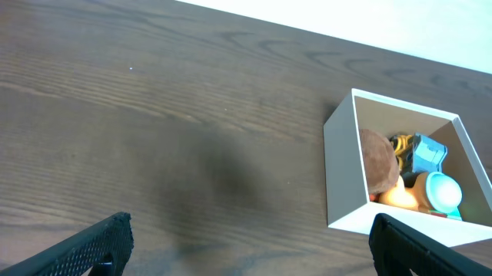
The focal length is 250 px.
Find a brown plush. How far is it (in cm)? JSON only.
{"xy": [381, 168], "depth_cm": 33.8}
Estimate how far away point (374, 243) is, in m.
0.10
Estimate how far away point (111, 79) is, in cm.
42.9
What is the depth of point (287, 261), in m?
0.33
